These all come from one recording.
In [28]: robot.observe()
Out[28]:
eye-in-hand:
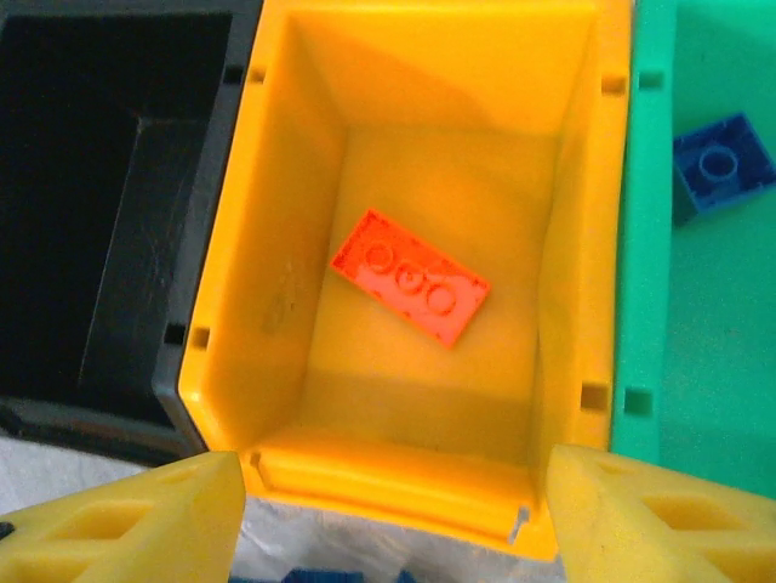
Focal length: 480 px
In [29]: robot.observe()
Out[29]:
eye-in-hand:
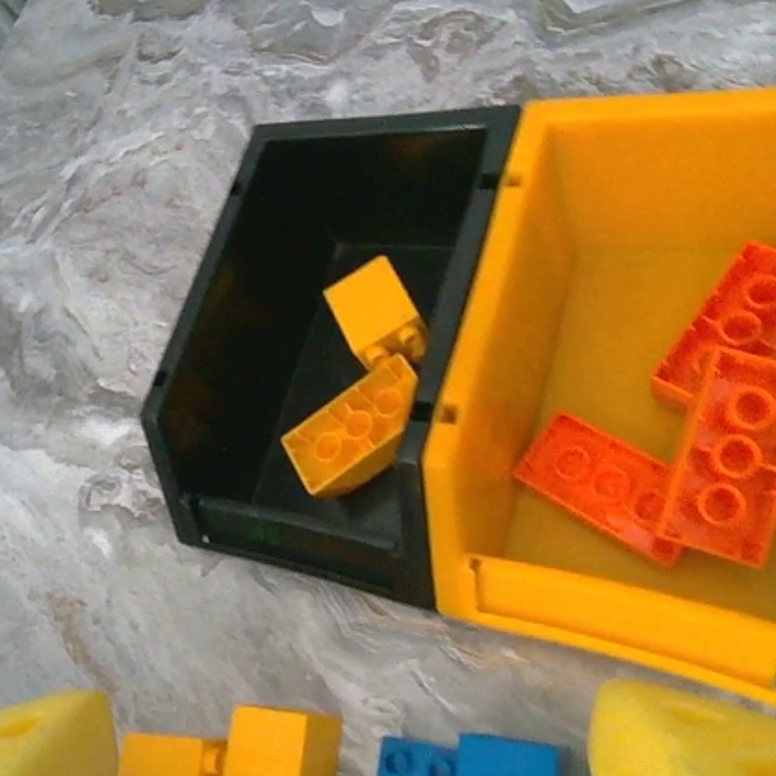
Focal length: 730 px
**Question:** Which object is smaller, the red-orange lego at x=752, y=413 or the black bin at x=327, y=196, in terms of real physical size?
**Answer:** The red-orange lego.

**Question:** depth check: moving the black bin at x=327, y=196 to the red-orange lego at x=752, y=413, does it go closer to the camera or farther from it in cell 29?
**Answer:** Closer.

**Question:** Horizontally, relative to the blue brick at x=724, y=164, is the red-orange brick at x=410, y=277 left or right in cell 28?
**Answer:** Left.

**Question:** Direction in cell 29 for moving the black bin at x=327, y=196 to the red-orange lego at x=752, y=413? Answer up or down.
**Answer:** Down.

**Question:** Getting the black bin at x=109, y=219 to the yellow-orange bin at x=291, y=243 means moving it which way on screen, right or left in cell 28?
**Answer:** Right.

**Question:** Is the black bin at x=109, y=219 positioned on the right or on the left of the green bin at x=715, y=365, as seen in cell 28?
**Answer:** Left.

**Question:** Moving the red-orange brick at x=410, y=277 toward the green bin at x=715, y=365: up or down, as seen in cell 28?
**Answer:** Down.

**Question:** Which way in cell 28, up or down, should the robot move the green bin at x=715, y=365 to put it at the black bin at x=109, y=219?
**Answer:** Up.

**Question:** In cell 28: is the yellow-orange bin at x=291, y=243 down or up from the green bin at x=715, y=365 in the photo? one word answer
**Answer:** Up.

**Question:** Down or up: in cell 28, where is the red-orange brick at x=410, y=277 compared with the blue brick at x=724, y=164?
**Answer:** Down.

